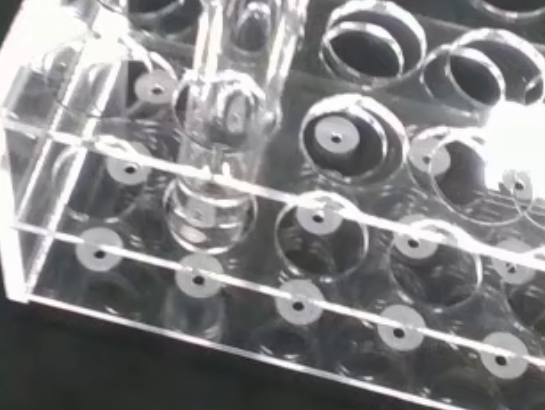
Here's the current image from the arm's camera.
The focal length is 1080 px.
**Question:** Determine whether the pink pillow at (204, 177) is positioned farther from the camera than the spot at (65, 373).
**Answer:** I can't spot any pink pillow.

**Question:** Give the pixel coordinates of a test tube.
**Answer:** (234, 95)

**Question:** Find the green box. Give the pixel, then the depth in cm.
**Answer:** I can't tell, because I don't see any green box.

